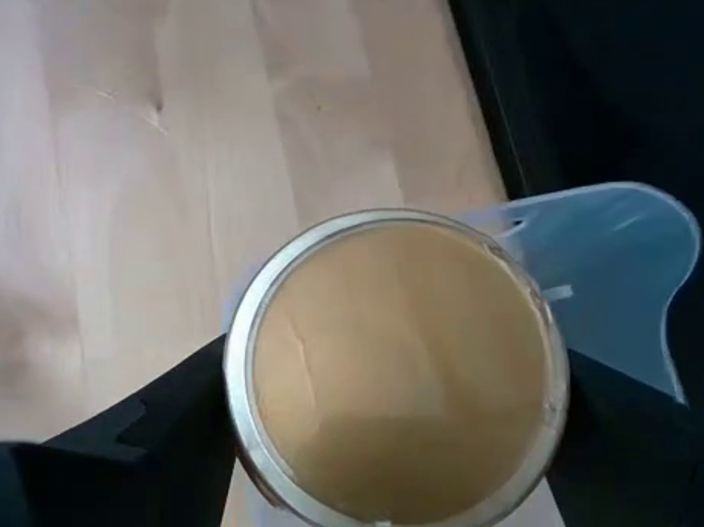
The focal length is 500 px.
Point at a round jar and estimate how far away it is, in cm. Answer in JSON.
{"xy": [396, 369], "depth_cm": 8.6}
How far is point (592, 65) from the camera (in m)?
0.248
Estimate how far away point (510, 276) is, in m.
0.088
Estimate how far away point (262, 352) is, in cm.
8.5
